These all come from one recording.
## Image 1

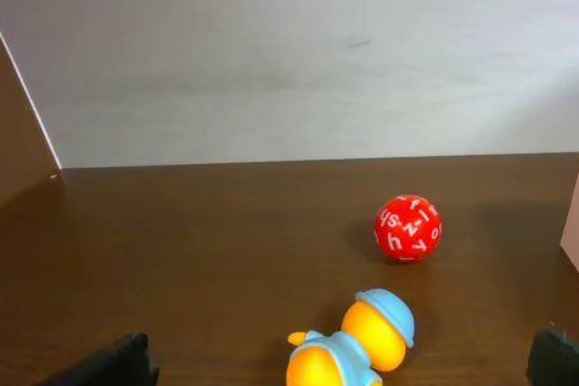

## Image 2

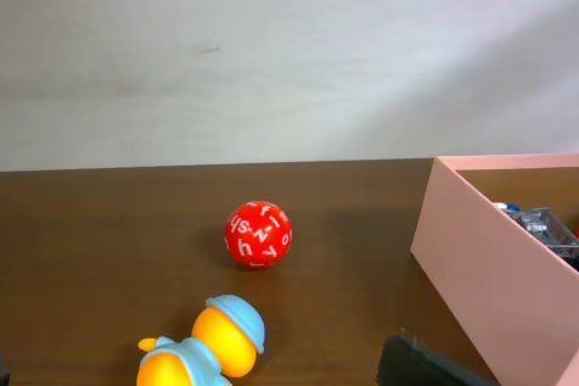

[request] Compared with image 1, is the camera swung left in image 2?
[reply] No.
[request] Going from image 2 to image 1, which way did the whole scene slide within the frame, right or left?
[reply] Right.
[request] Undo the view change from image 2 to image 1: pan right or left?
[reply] Right.
